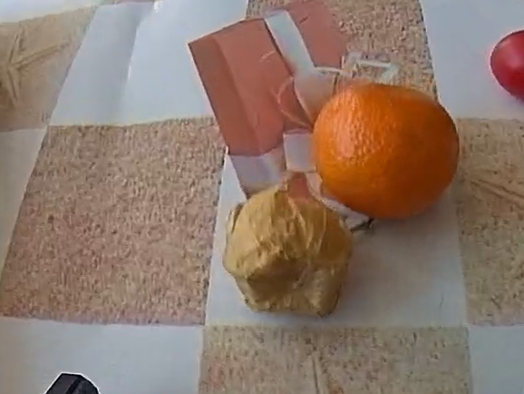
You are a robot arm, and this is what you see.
Q1. A hand reaching in from which edge of the photo is more likely to knock the orange located at (384, 150), right or left?
A1. right

Q2. Someone sees this photo reflected in a mirror. Which half, left or right, should they look at to find the orange located at (384, 150)?
A2. left

